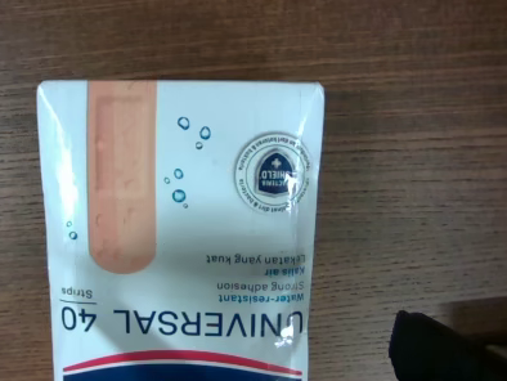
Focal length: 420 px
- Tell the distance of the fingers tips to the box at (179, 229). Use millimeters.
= 31
